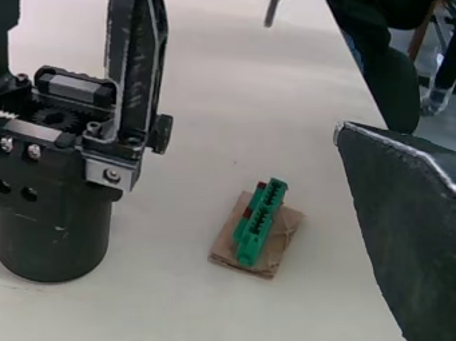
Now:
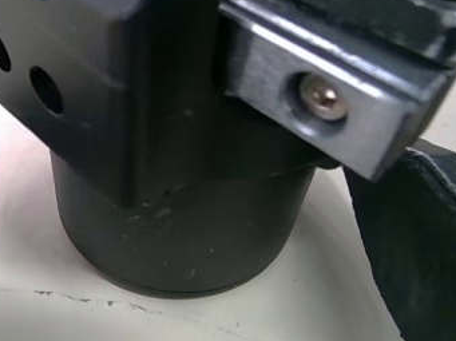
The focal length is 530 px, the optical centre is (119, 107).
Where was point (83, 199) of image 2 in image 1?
[12, 236]
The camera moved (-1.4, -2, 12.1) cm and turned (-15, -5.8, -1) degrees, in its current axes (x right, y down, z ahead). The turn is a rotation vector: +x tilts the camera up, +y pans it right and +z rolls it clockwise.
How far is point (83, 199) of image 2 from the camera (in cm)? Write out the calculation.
Match in image 1: (12, 236)
Lens distortion: small
With the camera's turn undone = (12, 236) rotated by (15, 5.8, 1) degrees = (68, 93)
Parallax in y = 93 - 199 = -106 px
Pixels from centre = 93 - 107 = -14 px
Depth = (focal length * move down - pixels from centre * move ahead) / parallax = (530 * (-2) - (-14) * 12.1) / (-106) = (-1060 - (-169.4)) / (-106) = -890.6 / (-106) = 8.4 cm
